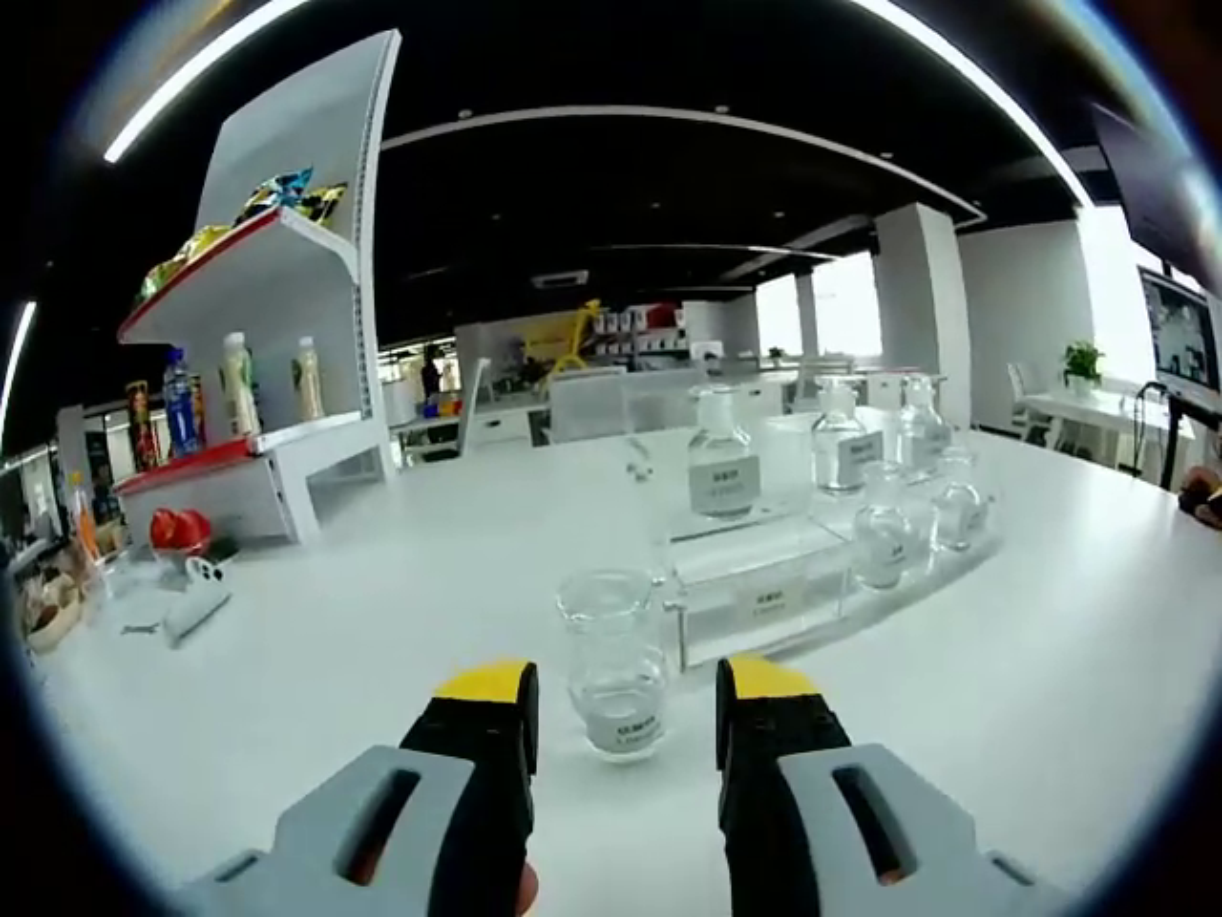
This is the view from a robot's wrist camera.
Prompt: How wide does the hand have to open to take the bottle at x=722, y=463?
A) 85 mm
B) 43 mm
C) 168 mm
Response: B)

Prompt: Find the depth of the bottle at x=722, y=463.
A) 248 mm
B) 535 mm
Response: A)

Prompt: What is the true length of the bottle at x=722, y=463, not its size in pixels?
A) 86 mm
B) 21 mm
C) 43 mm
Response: A)

